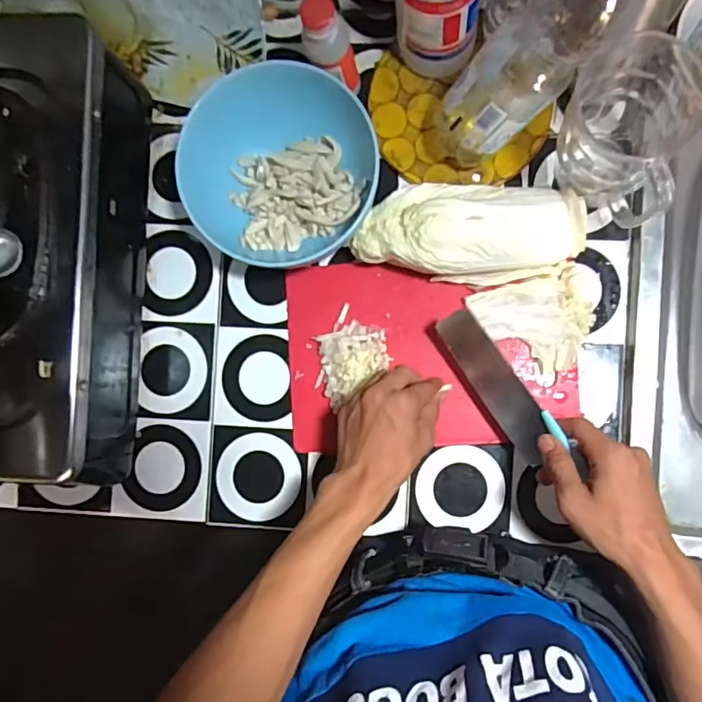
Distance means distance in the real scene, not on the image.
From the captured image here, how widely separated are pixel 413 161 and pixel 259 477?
34.4 cm

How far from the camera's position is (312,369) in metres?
0.522

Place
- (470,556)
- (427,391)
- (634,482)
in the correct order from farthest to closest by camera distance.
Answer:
1. (427,391)
2. (470,556)
3. (634,482)

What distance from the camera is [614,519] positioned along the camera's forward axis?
348mm

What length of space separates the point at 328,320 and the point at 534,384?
0.680 ft

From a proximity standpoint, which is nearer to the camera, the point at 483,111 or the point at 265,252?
the point at 483,111

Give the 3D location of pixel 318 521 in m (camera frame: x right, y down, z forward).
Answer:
(-0.023, 0.127, 0.384)

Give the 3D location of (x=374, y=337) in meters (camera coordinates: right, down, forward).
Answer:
(0.026, -0.011, 0.509)

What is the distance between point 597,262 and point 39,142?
483 millimetres

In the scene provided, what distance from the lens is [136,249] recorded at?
52.8 centimetres

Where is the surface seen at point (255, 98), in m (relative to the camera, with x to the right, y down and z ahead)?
(-0.081, -0.223, 0.505)

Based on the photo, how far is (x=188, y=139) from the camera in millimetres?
492

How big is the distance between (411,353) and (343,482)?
0.153 metres

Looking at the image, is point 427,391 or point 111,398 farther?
point 111,398

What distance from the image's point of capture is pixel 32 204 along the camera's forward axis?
1.470 feet

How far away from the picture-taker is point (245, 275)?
547mm

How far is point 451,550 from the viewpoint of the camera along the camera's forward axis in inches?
15.68

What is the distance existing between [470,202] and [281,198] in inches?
6.92

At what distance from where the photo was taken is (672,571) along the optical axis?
1.074 feet

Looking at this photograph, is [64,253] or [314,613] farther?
[64,253]

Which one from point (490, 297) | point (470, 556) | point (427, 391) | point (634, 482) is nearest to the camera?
point (634, 482)

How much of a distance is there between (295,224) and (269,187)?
39 mm

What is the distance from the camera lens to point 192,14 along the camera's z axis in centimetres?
56.1
